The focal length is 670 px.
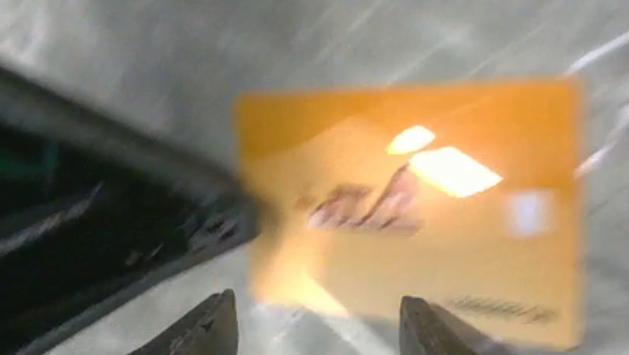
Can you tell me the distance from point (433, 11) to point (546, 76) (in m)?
0.03

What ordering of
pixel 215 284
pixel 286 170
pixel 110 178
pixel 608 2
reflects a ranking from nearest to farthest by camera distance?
pixel 608 2, pixel 110 178, pixel 286 170, pixel 215 284

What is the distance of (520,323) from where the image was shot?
137 mm

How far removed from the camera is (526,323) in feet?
0.45

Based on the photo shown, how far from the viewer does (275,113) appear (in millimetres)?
165

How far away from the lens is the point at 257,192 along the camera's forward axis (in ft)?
0.57

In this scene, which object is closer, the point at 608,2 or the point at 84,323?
the point at 608,2

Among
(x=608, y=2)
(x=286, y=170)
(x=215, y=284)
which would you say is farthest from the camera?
(x=215, y=284)

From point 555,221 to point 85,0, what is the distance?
145mm

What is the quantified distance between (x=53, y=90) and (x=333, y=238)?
0.07 metres

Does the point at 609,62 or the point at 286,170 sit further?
the point at 286,170

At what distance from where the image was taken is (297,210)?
166 mm

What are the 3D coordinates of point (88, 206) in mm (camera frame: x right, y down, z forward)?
(-46, 6, 138)

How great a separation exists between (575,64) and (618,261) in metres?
0.04

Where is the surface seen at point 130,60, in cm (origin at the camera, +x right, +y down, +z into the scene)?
(-5.1, -3.2, 19.2)

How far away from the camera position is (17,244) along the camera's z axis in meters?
0.13

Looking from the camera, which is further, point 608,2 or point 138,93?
point 138,93

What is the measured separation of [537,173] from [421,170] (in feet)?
0.08

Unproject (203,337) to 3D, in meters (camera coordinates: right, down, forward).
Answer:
(-0.019, 0.027, 0.113)

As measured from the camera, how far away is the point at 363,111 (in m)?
0.15

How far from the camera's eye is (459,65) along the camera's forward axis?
0.446 ft

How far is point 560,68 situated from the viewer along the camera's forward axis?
0.12 metres
